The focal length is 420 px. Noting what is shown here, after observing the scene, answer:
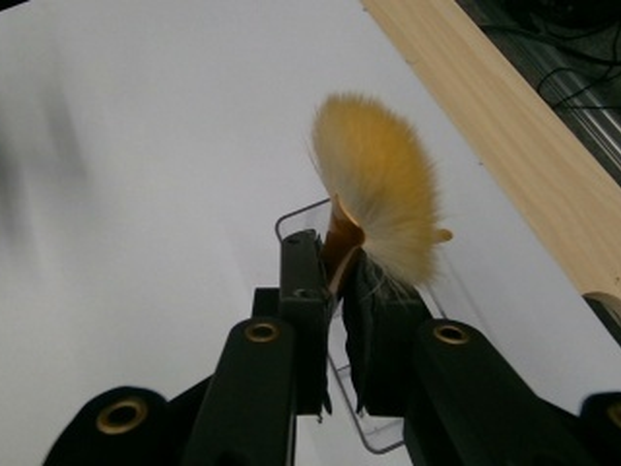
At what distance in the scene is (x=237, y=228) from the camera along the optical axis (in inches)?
13.60

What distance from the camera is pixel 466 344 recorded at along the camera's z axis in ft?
0.227

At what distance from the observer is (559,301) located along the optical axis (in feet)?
1.052

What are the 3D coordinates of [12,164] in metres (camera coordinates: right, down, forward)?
(-0.281, -0.065, 0.381)

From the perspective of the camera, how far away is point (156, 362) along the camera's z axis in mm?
308

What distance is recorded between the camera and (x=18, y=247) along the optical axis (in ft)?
1.147

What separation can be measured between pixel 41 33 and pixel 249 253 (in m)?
0.349

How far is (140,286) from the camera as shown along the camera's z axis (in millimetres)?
331

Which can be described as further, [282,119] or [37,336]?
[282,119]

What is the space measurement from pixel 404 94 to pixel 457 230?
13.7 cm

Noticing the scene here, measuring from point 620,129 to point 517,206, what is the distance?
126.6 centimetres

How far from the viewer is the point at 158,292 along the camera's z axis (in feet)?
1.076

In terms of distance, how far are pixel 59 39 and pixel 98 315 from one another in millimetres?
310

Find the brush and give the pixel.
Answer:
(377,199)

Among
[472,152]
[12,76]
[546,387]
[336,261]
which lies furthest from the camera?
[12,76]

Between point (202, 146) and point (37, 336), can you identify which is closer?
point (37, 336)

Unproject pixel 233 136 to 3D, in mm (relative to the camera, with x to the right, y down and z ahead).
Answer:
(-70, -87, 380)

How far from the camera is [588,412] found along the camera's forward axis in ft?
0.192
